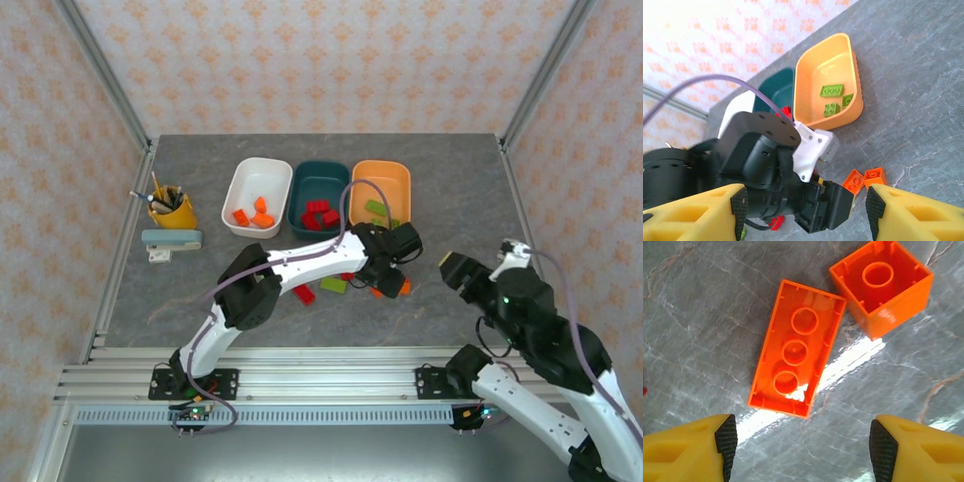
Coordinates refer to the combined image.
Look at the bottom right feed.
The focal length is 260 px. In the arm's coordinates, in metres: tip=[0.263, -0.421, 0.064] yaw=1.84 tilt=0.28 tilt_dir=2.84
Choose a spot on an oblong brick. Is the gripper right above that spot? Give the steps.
Oblong brick: at (796, 348)
Where the gripper would land: (793, 384)
Offset right in the image ≈ 0.003 m
Offset up in the image ≈ 0.018 m
Image right, in the arm's axes = (cos(yaw), sin(yaw)) = (cos(1.84), sin(1.84)) = (-0.266, 0.964)
Image up, in the arm's axes = (-sin(yaw), cos(yaw)) = (-0.964, -0.266)
Move = offset right × image right + offset up × image up = 0.003 × (-0.266, 0.964) + 0.018 × (-0.964, -0.266) = (-0.018, -0.002) m
Goal = tip + move = (0.263, -0.421) + (-0.018, -0.002) = (0.245, -0.423) m
Length of the move = √((-0.018)² + (-0.002)²) = 0.018 m
Lined up (within 0.02 m)? 0.018 < 0.02, so yes
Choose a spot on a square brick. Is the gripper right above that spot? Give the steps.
Square brick: at (882, 284)
Where the gripper would land: (793, 384)
Offset right in the image ≈ 0.038 m
Offset up in the image ≈ 0.049 m
Image right, in the arm's axes = (cos(yaw), sin(yaw)) = (cos(1.84), sin(1.84)) = (-0.266, 0.964)
Image up, in the arm's axes = (-sin(yaw), cos(yaw)) = (-0.964, -0.266)
Move = offset right × image right + offset up × image up = 0.038 × (-0.266, 0.964) + 0.049 × (-0.964, -0.266) = (-0.057, 0.024) m
Goal = tip + move = (0.263, -0.421) + (-0.057, 0.024) = (0.206, -0.397) m
Length of the move = √((-0.057)² + 0.024²) = 0.062 m
Lined up (within 0.02 m)? 0.062 ≥ 0.02, so no
